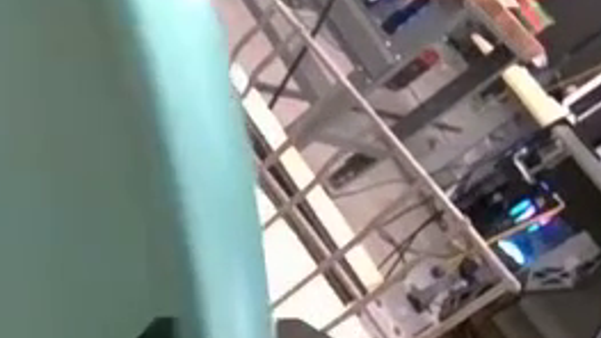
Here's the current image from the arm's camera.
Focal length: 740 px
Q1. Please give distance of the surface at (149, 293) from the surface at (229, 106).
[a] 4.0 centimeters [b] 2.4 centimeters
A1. a

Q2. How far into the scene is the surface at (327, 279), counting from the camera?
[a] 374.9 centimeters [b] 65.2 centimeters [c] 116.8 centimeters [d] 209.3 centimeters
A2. b

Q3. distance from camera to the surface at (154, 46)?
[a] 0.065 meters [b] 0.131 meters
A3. a

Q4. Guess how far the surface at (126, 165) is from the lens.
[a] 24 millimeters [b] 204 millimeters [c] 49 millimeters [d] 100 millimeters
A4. d

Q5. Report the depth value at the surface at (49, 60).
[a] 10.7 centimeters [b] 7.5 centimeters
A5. a

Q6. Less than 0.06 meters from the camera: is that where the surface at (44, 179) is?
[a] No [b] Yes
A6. a

